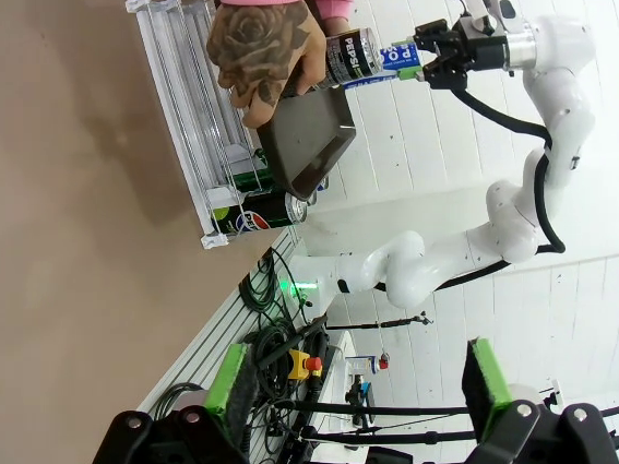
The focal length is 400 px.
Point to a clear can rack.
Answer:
(188, 123)

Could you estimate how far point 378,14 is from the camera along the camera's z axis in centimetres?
173.9

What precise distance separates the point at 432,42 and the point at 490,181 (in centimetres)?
149.0

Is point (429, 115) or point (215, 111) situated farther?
point (429, 115)

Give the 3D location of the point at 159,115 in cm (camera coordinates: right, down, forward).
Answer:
(-20.5, -16.0, 50.1)

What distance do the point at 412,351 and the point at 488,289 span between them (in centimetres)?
64.8

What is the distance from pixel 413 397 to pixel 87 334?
8.643 ft

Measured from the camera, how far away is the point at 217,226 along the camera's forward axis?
570 millimetres

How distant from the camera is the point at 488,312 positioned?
7.127 feet

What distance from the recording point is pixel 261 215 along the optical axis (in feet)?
1.761

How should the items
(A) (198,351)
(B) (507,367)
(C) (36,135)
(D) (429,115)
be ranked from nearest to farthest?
(C) (36,135)
(A) (198,351)
(D) (429,115)
(B) (507,367)

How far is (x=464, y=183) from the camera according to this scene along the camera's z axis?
190.9cm

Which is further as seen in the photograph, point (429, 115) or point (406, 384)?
point (406, 384)

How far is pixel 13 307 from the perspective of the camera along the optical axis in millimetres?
280

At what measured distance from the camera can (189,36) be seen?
0.564 m

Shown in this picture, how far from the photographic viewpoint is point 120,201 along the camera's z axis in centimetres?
42.4

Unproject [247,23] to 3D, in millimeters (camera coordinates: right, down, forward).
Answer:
(-55, -186, 316)

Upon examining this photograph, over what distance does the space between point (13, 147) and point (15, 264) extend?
0.360 feet
